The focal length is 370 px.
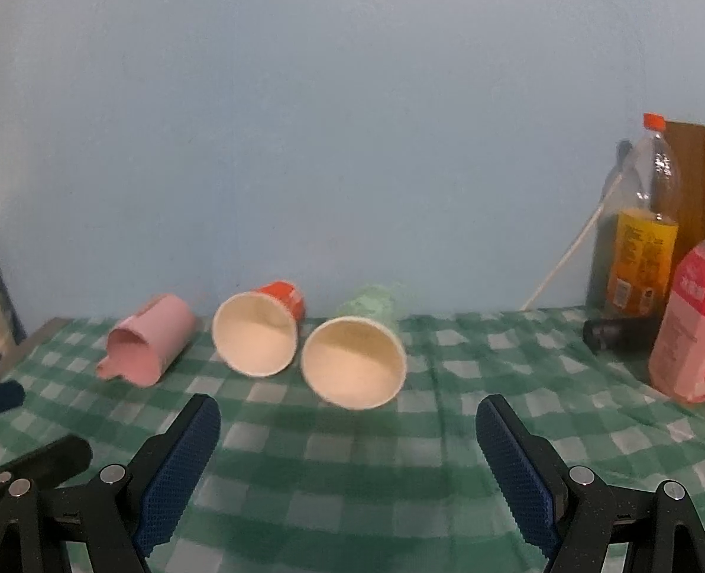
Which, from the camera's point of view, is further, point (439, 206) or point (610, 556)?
point (439, 206)

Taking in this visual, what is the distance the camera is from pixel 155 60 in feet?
1.11

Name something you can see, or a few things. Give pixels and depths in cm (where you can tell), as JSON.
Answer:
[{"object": "tall orange-capped bottle", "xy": [642, 232], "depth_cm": 31.4}, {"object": "pink bottle", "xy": [704, 321]}]

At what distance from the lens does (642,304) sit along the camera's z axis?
334 mm

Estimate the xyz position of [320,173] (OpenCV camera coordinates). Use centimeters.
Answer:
(-3.6, -12.6, 39.4)

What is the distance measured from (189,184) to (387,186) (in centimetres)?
23.9

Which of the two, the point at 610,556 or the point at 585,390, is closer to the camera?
the point at 610,556

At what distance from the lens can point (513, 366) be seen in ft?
1.09

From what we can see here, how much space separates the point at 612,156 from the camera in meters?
0.35

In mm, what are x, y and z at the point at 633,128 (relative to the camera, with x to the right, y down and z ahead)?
(361, -209, 334)

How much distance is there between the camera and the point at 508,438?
8.4 cm

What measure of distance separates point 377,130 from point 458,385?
276mm

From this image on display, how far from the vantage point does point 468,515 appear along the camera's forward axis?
0.628 ft

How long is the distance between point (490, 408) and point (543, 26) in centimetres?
43.6

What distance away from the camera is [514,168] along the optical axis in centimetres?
37.7

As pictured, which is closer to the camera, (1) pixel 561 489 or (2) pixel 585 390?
(1) pixel 561 489

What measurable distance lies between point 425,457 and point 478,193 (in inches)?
11.44

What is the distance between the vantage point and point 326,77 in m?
0.35
